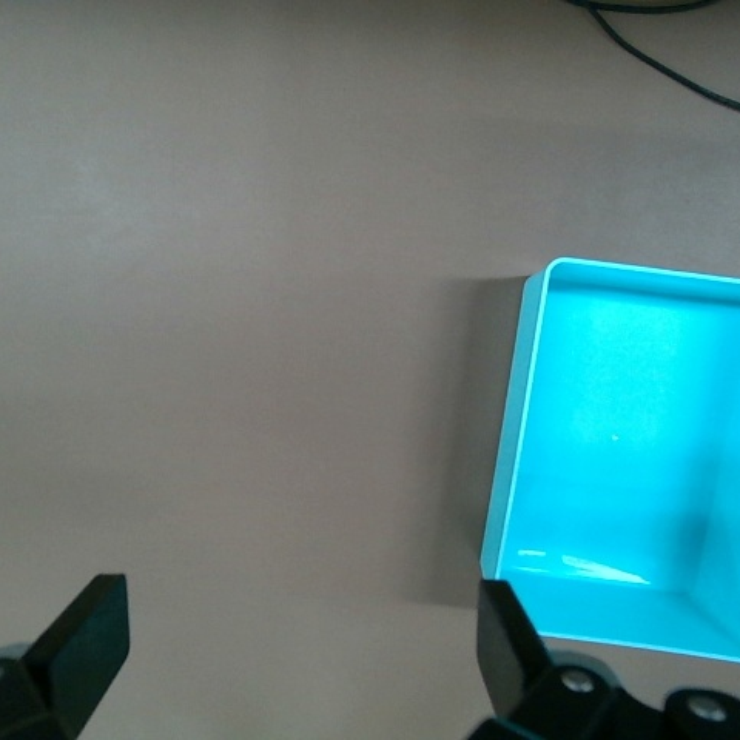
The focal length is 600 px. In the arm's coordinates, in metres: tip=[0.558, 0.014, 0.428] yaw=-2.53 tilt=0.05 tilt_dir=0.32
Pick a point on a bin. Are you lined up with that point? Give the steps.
Bin: pixel (514, 447)
Where the gripper would land: (355, 388)
Error right in the image ~ 0.139 m
Error up in the image ~ -0.042 m
Image right, in the arm's axes = (cos(yaw), sin(yaw)) = (cos(-2.53), sin(-2.53)) = (-0.819, -0.574)
Image up, in the arm's axes = (-sin(yaw), cos(yaw)) = (0.574, -0.819)
Move = error right * image right + error up * image up = 0.139 * (-0.819, -0.574) + (-0.042) * (0.574, -0.819) = (-0.138, -0.045) m
Target = tip + move = (0.558, 0.014) + (-0.138, -0.045) = (0.420, -0.031) m
Distance to move = sqrt((-0.138)**2 + (-0.045)**2) = 0.145 m
Lined up (within 0.02 m)? 0.145 >= 0.02, so no
